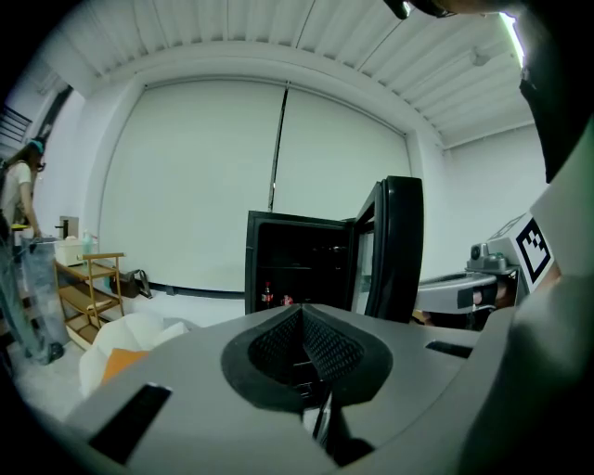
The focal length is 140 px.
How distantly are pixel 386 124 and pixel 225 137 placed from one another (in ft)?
6.347

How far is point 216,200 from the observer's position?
95.7 centimetres

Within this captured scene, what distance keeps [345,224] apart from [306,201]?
2.484ft

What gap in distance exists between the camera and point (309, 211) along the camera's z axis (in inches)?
46.09

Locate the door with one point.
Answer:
(394, 246)

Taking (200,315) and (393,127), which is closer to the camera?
(200,315)

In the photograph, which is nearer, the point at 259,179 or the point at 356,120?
the point at 259,179

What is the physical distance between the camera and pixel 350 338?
60 mm

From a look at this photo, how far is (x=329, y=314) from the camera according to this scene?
3.28 inches

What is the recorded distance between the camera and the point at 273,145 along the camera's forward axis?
1048 millimetres

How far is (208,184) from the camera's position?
0.932m

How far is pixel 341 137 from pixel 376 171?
0.522 meters

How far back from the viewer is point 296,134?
1117mm

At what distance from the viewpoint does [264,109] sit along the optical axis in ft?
3.284

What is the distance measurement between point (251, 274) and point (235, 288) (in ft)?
2.544

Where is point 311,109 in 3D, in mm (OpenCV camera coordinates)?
(139, -1315, 1140)

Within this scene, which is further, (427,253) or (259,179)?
(427,253)

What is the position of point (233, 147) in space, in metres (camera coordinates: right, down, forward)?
(-0.519, -0.719, 0.962)
